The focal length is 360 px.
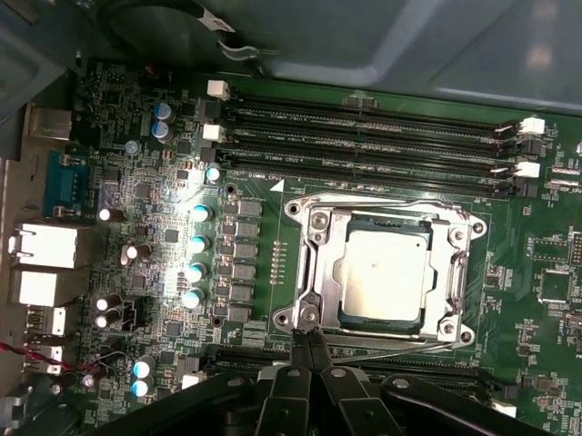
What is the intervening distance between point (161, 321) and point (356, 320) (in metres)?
0.098

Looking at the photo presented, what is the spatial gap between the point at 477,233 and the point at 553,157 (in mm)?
57

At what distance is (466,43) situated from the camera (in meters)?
0.132

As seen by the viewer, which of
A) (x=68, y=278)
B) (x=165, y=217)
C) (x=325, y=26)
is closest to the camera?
(x=325, y=26)

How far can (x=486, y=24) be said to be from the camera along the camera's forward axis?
0.119 metres

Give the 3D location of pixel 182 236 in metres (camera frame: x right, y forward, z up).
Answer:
(-0.054, 0.181, -0.006)

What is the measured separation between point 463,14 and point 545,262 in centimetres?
13.8

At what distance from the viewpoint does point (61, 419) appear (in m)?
0.173

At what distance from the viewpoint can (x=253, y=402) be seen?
0.100 m

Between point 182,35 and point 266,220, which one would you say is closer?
point 182,35

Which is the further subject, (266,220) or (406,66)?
(266,220)

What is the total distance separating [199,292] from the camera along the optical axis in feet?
0.590

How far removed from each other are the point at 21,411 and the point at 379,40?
8.63 inches

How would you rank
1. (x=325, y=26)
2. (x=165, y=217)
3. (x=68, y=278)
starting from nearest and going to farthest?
1. (x=325, y=26)
2. (x=68, y=278)
3. (x=165, y=217)

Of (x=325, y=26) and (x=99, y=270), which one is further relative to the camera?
(x=99, y=270)

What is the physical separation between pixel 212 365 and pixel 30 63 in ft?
0.460

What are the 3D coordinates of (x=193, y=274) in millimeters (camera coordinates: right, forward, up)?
(-46, 174, -24)

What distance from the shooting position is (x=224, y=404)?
9.5 centimetres

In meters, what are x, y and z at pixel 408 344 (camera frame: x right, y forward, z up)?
(0.061, 0.184, -0.062)

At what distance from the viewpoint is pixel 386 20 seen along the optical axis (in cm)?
13.1

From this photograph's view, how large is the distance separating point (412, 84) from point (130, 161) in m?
0.144

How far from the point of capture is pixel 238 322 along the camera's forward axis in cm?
18.3

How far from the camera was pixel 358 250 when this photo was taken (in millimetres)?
177
